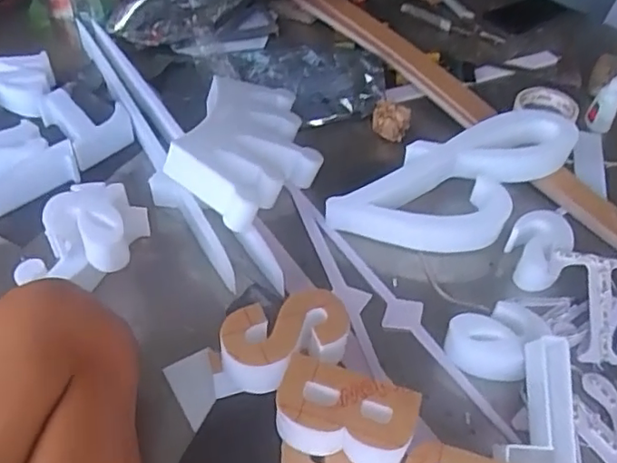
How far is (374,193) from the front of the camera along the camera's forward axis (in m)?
0.70

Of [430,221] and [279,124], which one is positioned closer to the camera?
[430,221]

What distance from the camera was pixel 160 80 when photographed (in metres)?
0.99

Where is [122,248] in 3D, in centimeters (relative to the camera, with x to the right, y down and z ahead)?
(-18.4, 1.7, 58.6)

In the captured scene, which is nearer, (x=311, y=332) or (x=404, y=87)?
(x=311, y=332)

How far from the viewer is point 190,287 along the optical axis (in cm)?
65.5

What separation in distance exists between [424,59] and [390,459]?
69.1 centimetres

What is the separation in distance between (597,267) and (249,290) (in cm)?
37.7

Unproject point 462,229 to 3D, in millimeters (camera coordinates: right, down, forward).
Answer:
(178, -3, 685)

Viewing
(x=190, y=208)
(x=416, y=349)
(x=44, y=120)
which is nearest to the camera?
(x=416, y=349)

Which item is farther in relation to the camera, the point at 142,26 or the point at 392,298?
the point at 142,26

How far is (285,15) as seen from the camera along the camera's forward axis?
3.492 feet

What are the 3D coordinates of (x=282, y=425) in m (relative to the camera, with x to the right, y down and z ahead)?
(-0.021, 0.158, 0.485)

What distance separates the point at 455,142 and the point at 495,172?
67 millimetres

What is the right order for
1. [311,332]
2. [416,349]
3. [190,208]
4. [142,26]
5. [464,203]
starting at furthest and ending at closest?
[142,26]
[464,203]
[190,208]
[416,349]
[311,332]

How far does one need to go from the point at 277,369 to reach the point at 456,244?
30.4 centimetres

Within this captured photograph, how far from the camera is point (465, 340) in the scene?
57.1 centimetres

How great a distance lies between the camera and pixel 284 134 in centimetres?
79.0

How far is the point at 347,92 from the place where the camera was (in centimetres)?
88.7

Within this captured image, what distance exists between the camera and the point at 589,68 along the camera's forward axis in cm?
96.2

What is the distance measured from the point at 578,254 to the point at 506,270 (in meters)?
0.09

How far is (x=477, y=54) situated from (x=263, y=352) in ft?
2.34

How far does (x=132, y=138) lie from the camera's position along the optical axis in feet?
2.64
